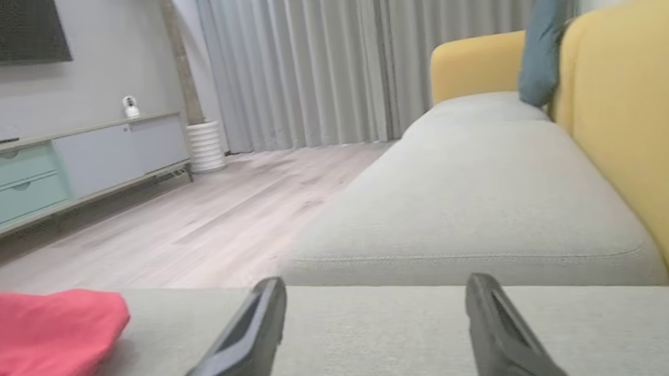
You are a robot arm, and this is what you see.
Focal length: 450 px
I want to know how far the spot at pixel <636, 34> is from the camera. Report lengths in m. No need to be exact.
Answer: 0.8 m
What's the distance from my viewpoint to the spot at pixel <573, 2> (m)? No need to be exact.
Answer: 3.2 m
What depth does the camera see the spot at pixel <181, 262> at (m)? No need to be exact.
Answer: 1.7 m
what is distance of the spot at pixel <173, 282> to the camera
Report lengths in m. No need to be exact.
Answer: 1.6 m
Which one's further back, the spot at pixel <427, 89> or the spot at pixel <546, 92>?
Answer: the spot at pixel <427, 89>
How far from the camera would you say the spot at pixel <584, 118> is (m)? No need to be exact.
Answer: 1.2 m
